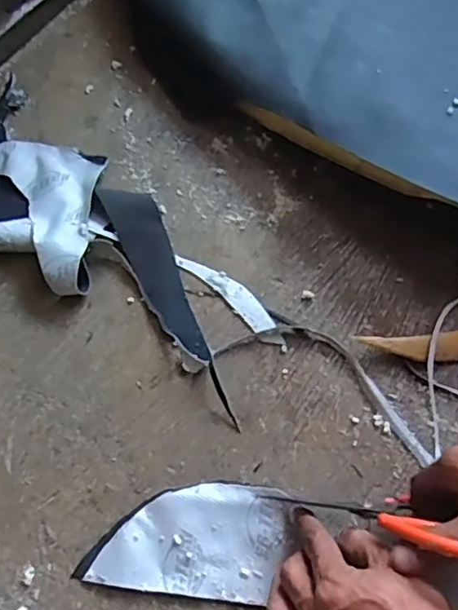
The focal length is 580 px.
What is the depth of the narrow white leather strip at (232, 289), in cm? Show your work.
Edges: (178, 255), (267, 332)
Physical size ≈ 11.4 cm
Apparent size = sqrt((267 - 178)^2 + (332 - 255)^2) = 118 px
Distance from the camera = focal length * physical size / apparent size = 580 * 11.4 / 118 = 56.0 cm
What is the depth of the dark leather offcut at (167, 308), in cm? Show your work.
Edges: (103, 188), (238, 431)
Physical size ≈ 26.5 cm
Apparent size = sqrt((238 - 103)^2 + (431 - 188)^2) = 278 px
Distance from the camera = focal length * physical size / apparent size = 580 * 26.5 / 278 = 55.3 cm
